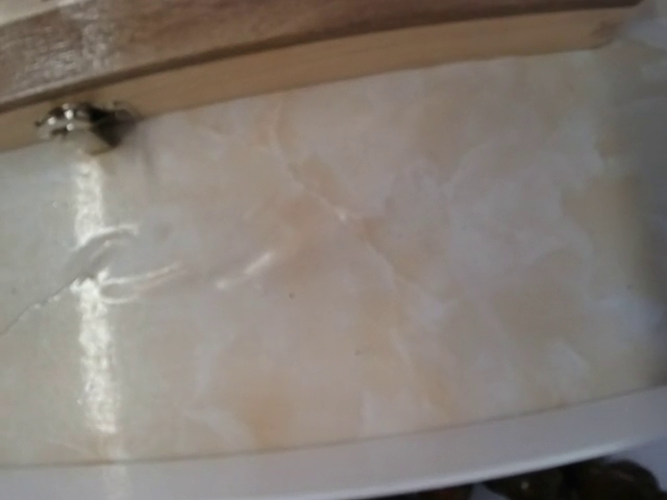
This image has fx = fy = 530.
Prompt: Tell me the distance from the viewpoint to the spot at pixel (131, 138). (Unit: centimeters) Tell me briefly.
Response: About 13.5cm.

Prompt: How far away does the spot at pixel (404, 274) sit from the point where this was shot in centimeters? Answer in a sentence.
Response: The spot at pixel (404, 274) sits about 12.7cm away.

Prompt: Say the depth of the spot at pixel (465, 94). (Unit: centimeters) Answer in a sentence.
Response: The camera is 13.1cm from the spot at pixel (465, 94).

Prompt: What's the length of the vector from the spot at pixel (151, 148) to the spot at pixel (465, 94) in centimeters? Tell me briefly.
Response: ~8.3cm

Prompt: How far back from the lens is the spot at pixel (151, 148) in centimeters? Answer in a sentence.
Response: That's 13.4cm.

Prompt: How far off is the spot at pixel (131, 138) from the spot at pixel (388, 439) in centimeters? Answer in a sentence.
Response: My estimate is 10.1cm.

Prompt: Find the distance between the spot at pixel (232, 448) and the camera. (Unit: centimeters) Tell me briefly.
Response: Close to 12.4cm.

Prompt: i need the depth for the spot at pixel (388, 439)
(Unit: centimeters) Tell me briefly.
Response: About 12.2cm from the camera.

